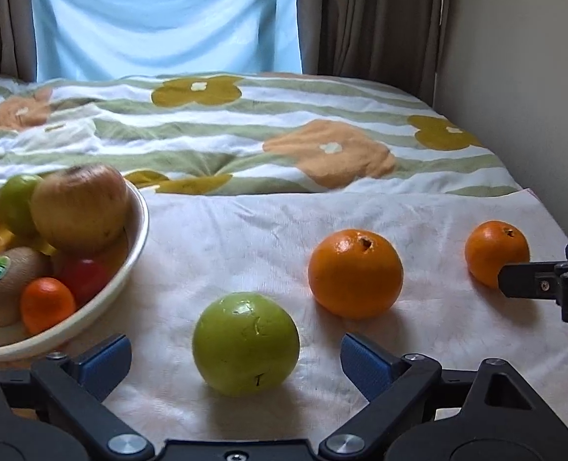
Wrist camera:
By my estimate, pixel (x=181, y=201) is 311mm from the camera.
In this image, the depth of pixel (x=364, y=143) is roughly 820mm.
The camera is separated from pixel (x=397, y=127) by 940mm.
In camera coordinates, pixel (x=269, y=3) has a depth of 1288mm.
